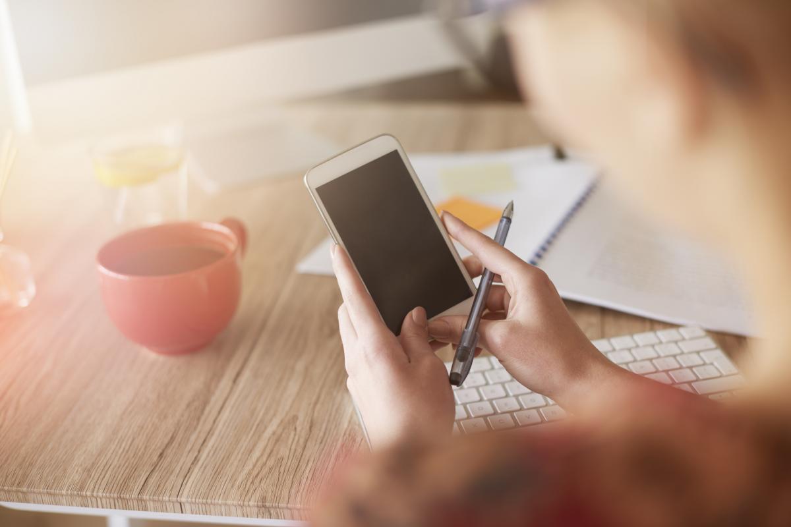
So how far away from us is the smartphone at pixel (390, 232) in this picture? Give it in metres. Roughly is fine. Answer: 0.86 m
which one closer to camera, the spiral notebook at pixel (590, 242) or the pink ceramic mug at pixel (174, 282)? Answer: the pink ceramic mug
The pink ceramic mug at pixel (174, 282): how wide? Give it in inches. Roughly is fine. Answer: 5 in
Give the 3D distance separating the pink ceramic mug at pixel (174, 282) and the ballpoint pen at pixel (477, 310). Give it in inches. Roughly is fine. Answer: 9 in
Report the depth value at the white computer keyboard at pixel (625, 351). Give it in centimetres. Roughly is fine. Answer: 88 cm
